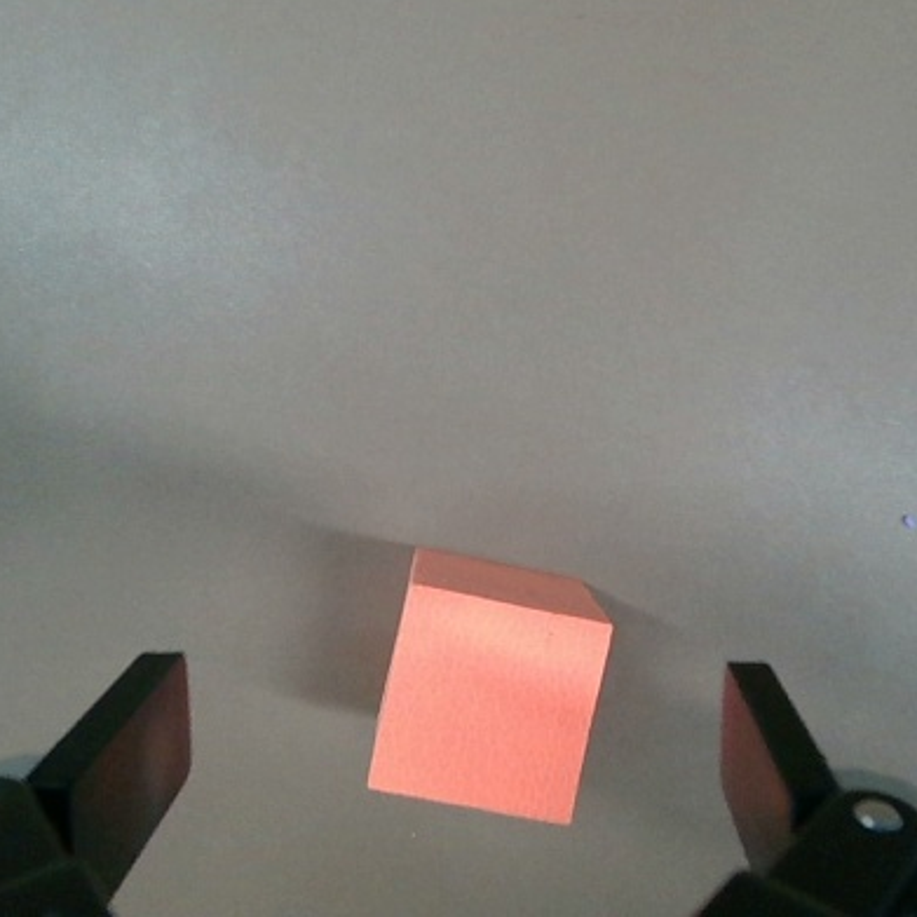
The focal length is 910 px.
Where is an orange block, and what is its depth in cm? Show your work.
Location: (503, 646)
Edge pixels: (389, 666), (594, 708)
Span in pixels = sqrt((594 - 389)^2 + (708 - 666)^2) = 209 px
Actual span ≈ 6.0 cm
Depth = focal length * actual span / span in pixels = 910 * 6.0 / 209 = 26.1 cm
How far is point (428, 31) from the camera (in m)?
0.322
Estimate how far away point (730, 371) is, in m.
0.327
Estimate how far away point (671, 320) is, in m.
0.326
